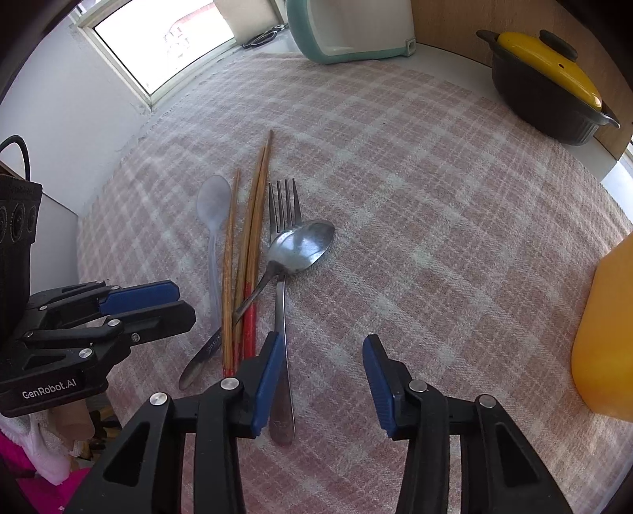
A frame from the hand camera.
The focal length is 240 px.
What depth would a depth sensor at the camera report for the surface at (418,271)? (in cm) Answer in a sentence.
The camera is 14.0 cm from the surface at (418,271).
distance from camera to the surface at (323,290)? (in cm) Tell me briefly.
15.2 cm.
Camera distance of the surface at (421,109)? (in cm) Tell me briefly.
Estimated at 18.1 cm.
